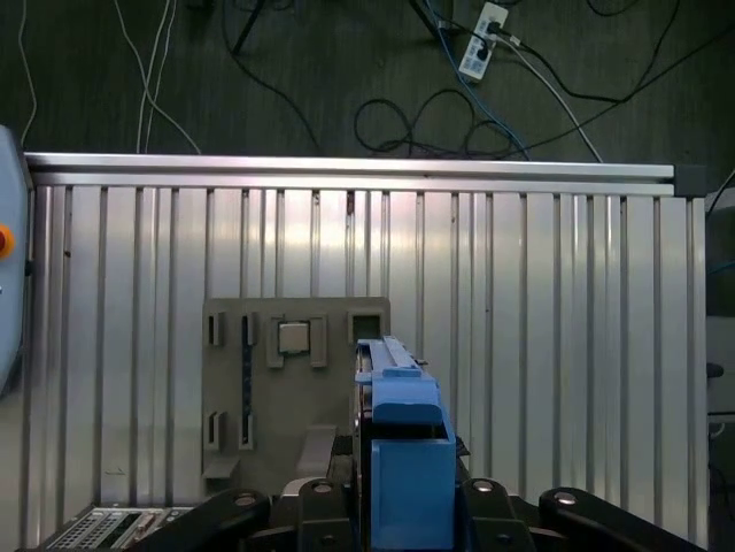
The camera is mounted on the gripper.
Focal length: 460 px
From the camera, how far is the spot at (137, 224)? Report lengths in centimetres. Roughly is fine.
Depth: 52 cm.
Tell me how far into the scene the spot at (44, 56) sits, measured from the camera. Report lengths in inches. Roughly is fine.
Roughly 54 in.
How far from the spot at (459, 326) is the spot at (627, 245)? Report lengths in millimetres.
Just about 221 mm.
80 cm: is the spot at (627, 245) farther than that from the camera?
No.
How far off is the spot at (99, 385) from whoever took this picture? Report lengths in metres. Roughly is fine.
0.51 m, roughly.
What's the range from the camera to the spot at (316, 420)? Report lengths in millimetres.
Roughly 505 mm.
